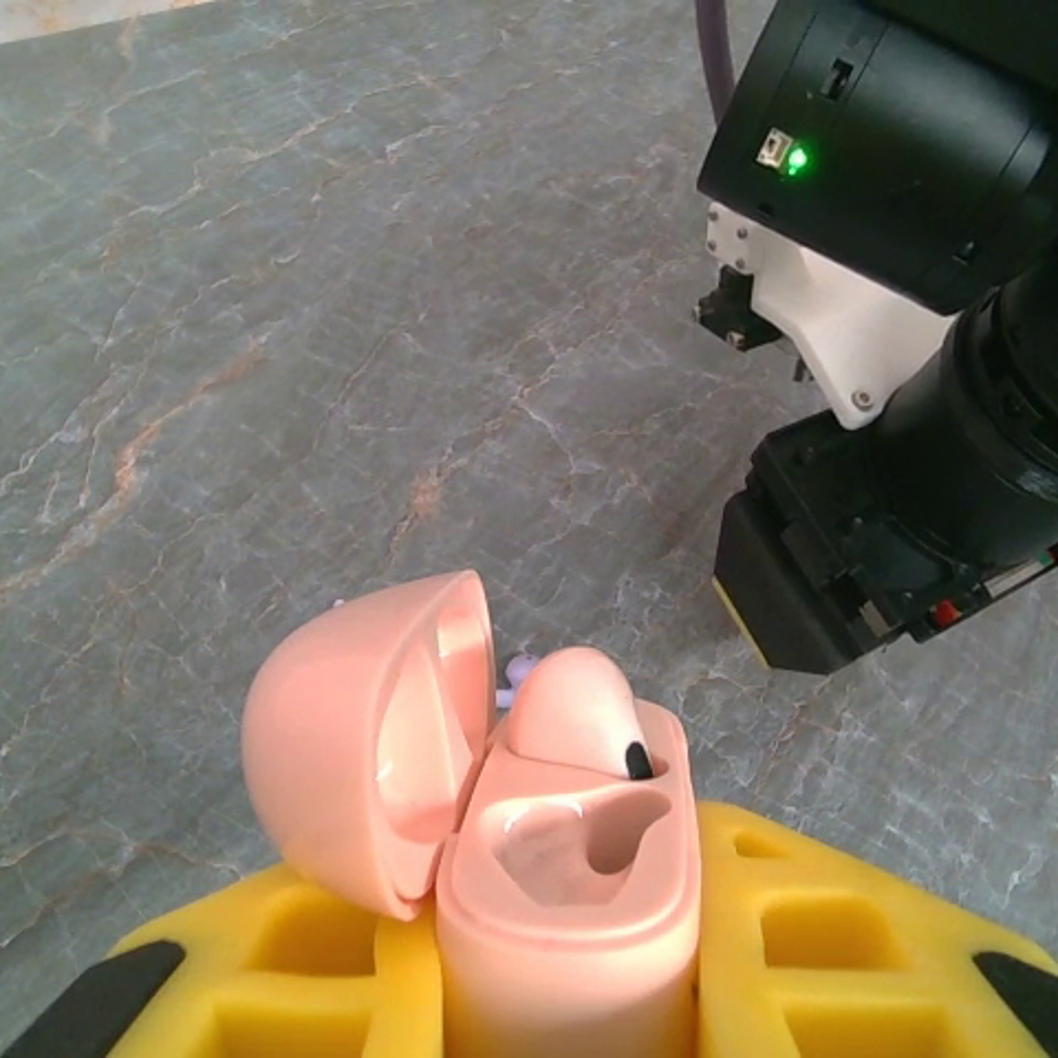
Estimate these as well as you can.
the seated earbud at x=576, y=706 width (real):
12 mm
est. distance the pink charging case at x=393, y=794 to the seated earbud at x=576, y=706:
21 mm
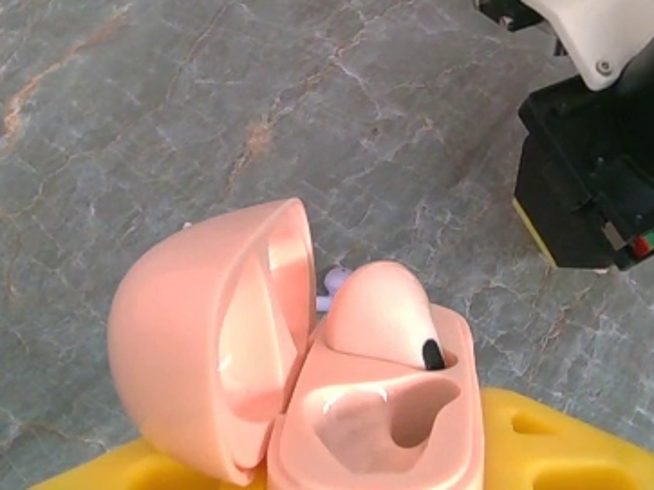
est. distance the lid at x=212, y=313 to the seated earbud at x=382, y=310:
24 mm
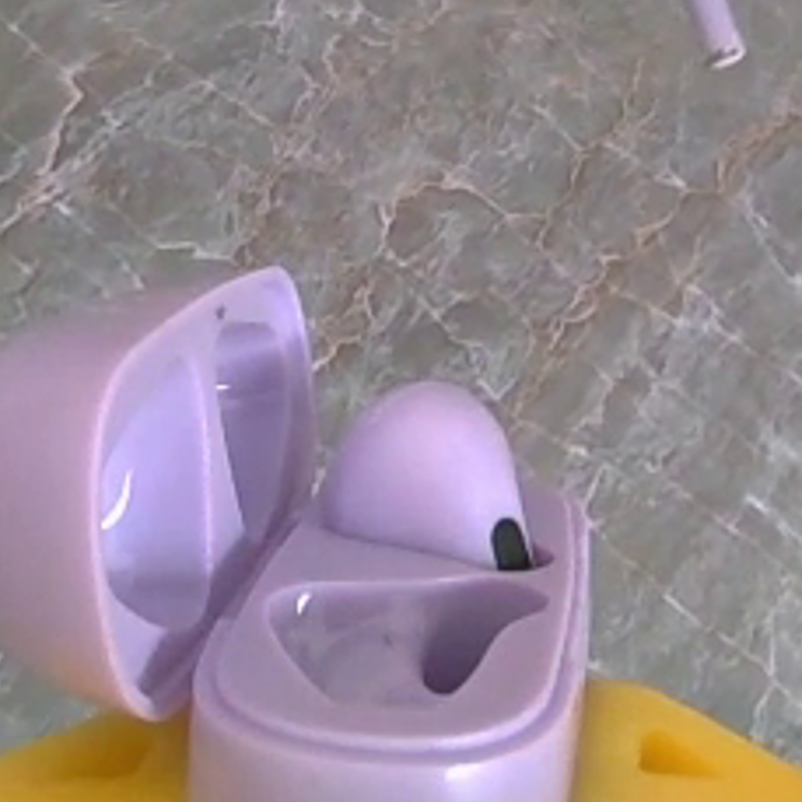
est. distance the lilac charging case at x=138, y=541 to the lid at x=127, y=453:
5 mm
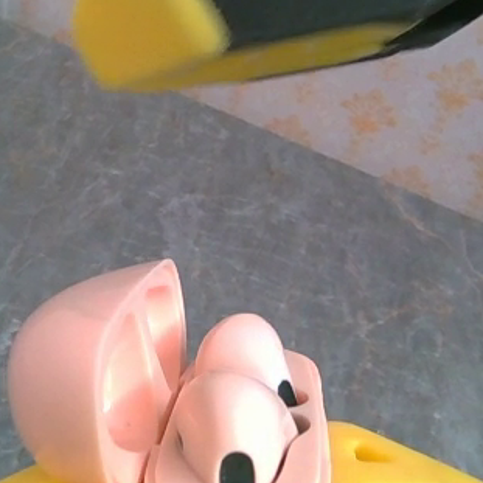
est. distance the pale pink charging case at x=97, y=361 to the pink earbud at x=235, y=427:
15 mm
